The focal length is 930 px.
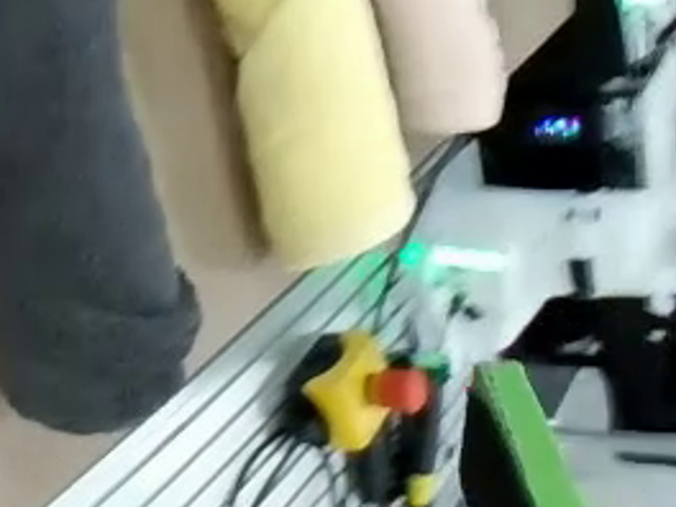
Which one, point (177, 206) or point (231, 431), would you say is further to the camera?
point (231, 431)

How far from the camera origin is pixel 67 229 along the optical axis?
0.286m

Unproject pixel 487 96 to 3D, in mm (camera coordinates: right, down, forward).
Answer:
(101, -102, 604)

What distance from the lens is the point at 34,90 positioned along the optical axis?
10.59 inches

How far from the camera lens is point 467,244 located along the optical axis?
39.40 inches

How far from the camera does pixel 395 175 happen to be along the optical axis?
1.529 feet

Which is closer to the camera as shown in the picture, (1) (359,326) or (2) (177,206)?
(2) (177,206)

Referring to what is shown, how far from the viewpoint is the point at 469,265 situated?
99.5cm

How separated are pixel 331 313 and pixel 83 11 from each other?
0.609 metres

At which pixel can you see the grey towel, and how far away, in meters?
(29, 160), 0.275 meters

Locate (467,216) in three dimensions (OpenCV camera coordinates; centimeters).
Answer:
(14.2, -3.9, 100.9)

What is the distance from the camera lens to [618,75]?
2.015 m

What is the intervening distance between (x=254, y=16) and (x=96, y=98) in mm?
155

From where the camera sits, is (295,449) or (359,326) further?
(359,326)

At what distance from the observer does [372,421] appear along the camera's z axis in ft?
2.611

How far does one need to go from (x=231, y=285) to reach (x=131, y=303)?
0.559ft

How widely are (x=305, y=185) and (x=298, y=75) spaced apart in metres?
0.054

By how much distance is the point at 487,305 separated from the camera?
3.343ft
